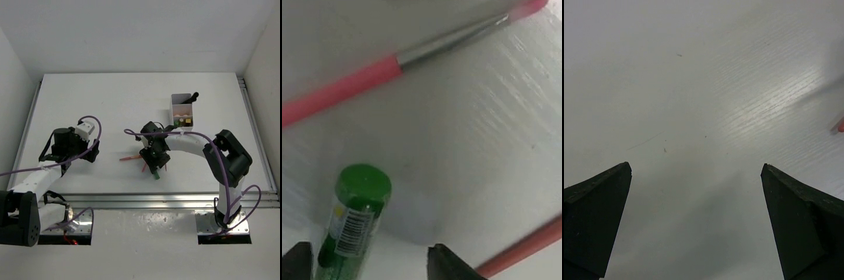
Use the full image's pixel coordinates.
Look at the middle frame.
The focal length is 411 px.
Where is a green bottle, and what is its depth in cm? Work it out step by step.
Location: (349, 242)
Opposite edges: (325, 234), (367, 248)
Span in the image = √((367 − 325)² + (248 − 234)²) = 44 px
Real span ≈ 1.6 cm
Depth = focal length × real span / span in the image = 411 × 1.6 / 44 = 14.9 cm
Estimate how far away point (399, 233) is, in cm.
15.4
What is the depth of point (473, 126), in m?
0.12
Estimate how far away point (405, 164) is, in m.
0.13
